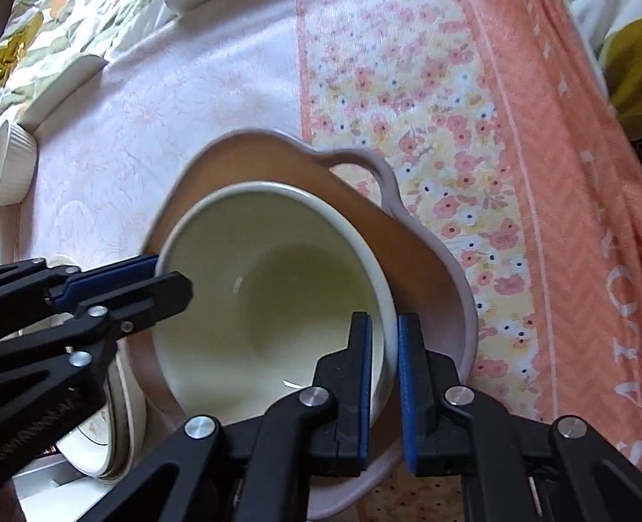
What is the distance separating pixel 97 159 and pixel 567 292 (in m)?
0.38

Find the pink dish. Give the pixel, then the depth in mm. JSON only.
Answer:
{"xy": [421, 255], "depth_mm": 117}

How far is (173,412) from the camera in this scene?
16.3 cm

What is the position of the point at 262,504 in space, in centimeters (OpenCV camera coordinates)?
(-1.1, 4.0, 5.1)

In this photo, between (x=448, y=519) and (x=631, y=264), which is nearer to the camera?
(x=631, y=264)

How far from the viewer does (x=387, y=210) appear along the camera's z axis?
0.12m

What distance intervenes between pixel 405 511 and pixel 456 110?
0.23 metres

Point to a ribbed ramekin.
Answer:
[9, 169]

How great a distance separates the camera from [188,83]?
0.811ft

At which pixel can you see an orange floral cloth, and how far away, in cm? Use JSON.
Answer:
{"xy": [498, 122], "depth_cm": 16.3}

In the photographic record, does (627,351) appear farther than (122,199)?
No

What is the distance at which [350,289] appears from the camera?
0.14m

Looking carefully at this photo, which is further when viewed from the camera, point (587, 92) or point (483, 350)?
point (483, 350)

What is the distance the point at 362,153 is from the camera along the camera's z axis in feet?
0.41

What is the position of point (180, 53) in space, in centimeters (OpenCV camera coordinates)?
(-12.4, -16.6, 25.4)

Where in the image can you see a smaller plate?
(63,86)

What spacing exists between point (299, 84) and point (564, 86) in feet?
0.50

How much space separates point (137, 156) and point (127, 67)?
10.4 cm

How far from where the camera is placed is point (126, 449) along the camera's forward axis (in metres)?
0.22

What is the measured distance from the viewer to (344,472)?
2.66 inches

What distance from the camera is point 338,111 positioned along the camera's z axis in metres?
0.20
